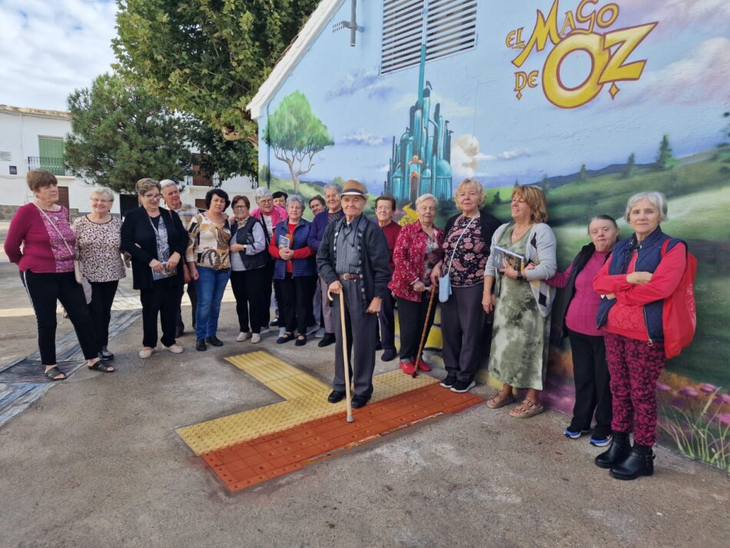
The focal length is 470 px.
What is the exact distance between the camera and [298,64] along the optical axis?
24.6ft

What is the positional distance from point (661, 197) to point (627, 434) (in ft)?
5.31

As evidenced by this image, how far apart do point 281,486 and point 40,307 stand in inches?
126

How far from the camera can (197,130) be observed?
1923cm

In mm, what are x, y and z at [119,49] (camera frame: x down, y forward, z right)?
(-6922, 14484, -7574)

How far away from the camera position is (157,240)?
514cm

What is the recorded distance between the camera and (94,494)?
286 cm

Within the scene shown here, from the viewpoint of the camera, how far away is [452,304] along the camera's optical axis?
4578mm

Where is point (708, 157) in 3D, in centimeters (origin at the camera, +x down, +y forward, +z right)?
(-79, 321, 235)

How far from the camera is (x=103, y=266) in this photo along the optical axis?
495cm

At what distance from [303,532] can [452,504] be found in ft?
2.97

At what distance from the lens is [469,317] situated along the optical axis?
442 cm

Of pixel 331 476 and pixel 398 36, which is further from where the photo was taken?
pixel 398 36

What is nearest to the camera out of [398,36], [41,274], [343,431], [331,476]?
[331,476]

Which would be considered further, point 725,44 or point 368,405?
point 368,405

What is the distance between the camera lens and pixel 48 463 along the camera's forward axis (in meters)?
3.20

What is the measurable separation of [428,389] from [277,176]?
5026 mm

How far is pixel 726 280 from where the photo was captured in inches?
124

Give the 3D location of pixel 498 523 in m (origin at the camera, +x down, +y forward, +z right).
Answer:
(1.41, 2.67, 0.76)

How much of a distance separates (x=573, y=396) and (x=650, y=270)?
1.48 metres

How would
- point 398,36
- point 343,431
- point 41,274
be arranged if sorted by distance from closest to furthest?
point 343,431 → point 41,274 → point 398,36

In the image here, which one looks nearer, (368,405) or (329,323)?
(368,405)

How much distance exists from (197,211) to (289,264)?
5.28 ft
